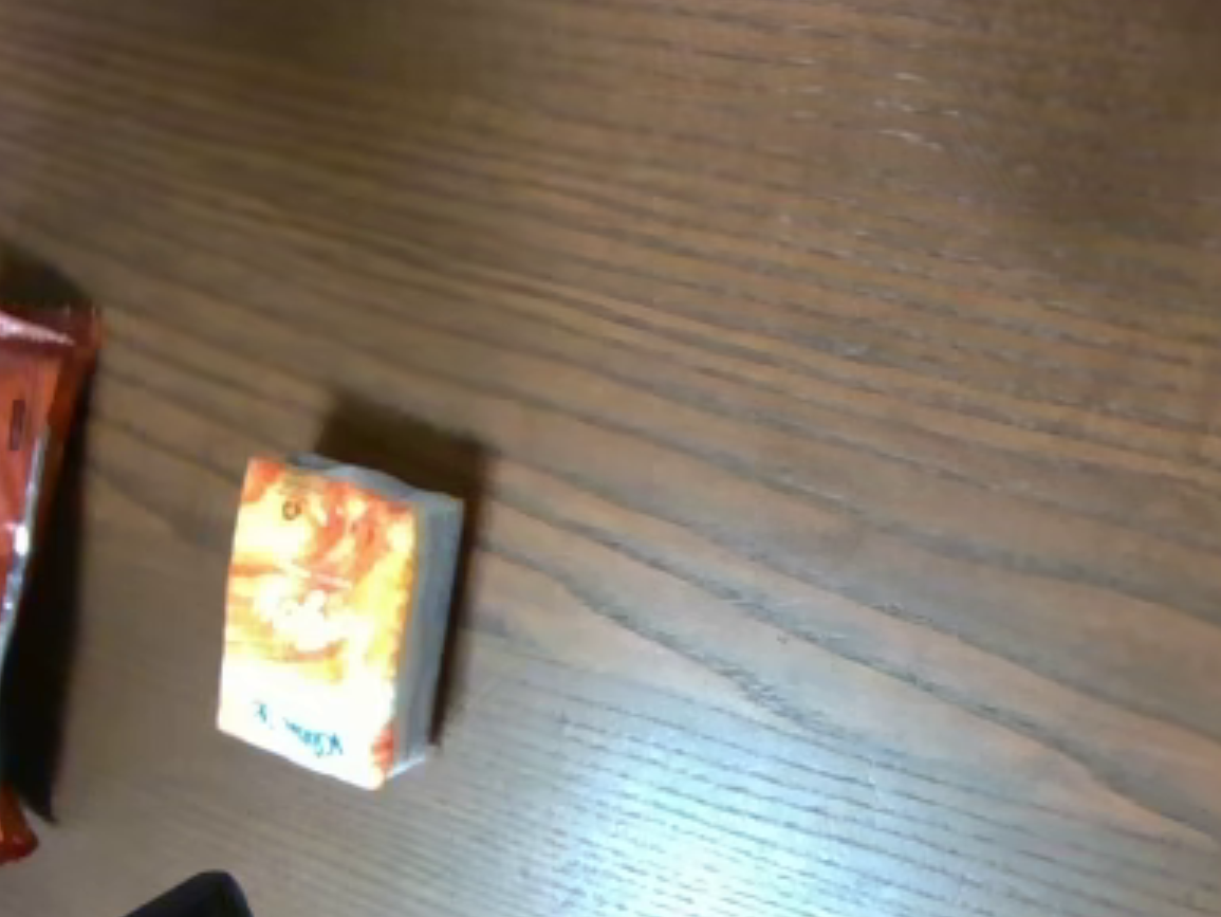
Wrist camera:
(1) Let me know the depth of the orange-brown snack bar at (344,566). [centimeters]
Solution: I'd say 24.9 centimeters.
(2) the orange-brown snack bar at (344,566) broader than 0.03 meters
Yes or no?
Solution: yes
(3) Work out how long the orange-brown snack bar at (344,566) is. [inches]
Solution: Probably 3.0 inches.
